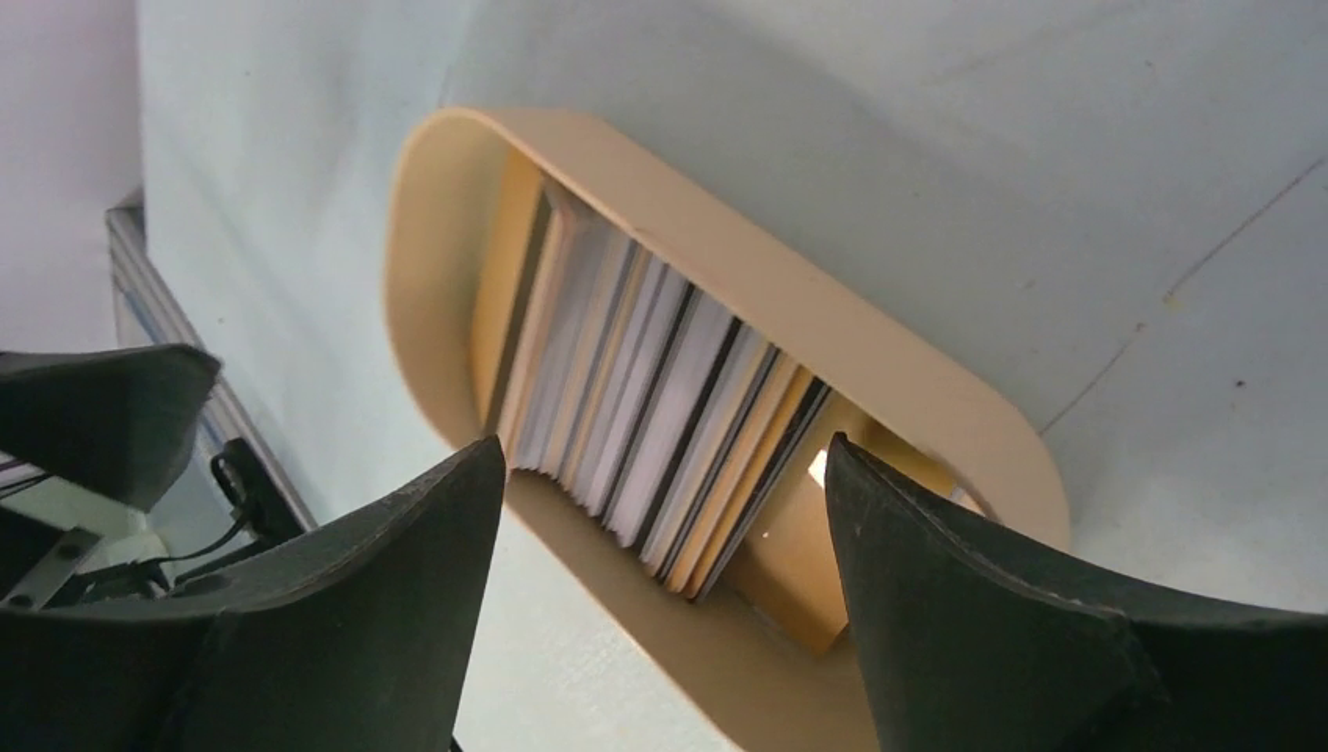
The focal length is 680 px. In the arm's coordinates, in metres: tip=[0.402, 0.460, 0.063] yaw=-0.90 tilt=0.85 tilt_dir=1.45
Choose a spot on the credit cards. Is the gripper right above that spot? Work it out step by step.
Credit cards: at (656, 408)
Spot straight below the gripper: (691, 437)
Offset right in the picture ≈ -0.009 m
Offset up in the picture ≈ 0.006 m
Picture right, in the arm's axes = (cos(yaw), sin(yaw)) = (cos(-0.90), sin(-0.90)) = (0.622, -0.783)
Picture up, in the arm's axes = (-sin(yaw), cos(yaw)) = (0.783, 0.622)
Move = offset right * picture right + offset up * picture up = -0.009 * (0.622, -0.783) + 0.006 * (0.783, 0.622) = (-0.001, 0.011) m
Goal = tip + move = (0.402, 0.460) + (-0.001, 0.011) = (0.401, 0.471) m
Length of the move = sqrt((-0.001)^2 + 0.011^2) = 0.011 m
Lined up (within 0.02 m)? 0.011 < 0.02, so yes
